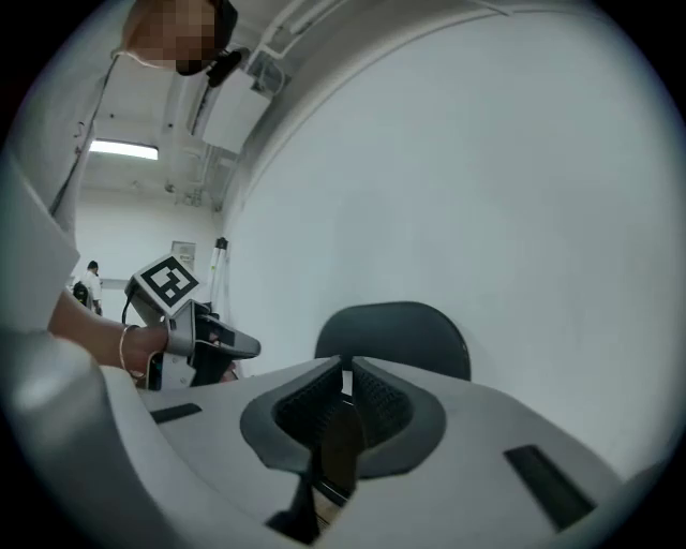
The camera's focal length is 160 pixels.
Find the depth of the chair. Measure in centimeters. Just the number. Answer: 35.8
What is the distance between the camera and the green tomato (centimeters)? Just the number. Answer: not found
